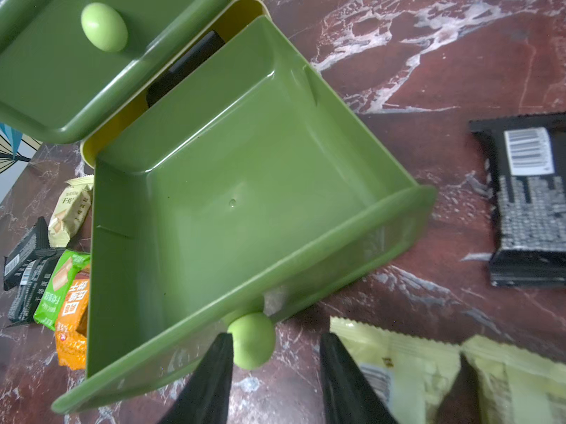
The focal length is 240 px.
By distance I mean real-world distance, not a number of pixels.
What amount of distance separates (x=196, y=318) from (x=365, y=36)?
247 mm

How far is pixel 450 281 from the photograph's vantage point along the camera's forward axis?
0.126 m

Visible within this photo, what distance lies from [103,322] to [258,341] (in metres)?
0.120

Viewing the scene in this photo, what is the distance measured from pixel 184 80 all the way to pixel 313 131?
120 millimetres

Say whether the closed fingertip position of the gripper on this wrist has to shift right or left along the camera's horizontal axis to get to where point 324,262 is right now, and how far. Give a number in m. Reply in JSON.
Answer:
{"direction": "right", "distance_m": 0.019}

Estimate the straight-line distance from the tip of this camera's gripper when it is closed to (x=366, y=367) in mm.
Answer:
45

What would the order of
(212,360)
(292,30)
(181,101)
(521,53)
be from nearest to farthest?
(212,360) → (521,53) → (181,101) → (292,30)

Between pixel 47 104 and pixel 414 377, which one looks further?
pixel 47 104

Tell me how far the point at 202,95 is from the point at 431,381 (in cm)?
24.4

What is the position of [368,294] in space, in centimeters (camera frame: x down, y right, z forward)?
(4.4, 4.8, 13.8)

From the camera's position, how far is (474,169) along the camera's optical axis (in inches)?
5.56

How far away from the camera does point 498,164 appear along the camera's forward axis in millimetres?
125

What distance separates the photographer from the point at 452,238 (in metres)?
0.133

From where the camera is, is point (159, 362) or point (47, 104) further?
point (47, 104)

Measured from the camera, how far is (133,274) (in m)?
0.195

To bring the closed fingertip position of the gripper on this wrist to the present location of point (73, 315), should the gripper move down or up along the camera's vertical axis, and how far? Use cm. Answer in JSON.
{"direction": "down", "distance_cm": 3.2}

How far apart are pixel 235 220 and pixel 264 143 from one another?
0.066 meters

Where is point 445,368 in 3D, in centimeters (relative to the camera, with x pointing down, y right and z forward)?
(6.1, 6.8, 10.3)

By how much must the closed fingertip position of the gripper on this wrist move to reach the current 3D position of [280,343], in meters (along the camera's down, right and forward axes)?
(0.026, 0.001, 0.051)

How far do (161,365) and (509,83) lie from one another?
0.246m

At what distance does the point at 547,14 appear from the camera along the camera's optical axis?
15.7cm

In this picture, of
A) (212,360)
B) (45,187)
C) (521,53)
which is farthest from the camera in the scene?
(45,187)

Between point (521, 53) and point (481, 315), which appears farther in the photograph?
point (521, 53)

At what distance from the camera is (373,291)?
5.42 inches

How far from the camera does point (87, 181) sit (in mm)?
297

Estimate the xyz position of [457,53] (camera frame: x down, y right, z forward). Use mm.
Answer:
(-105, 124, 173)

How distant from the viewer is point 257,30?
0.195 m
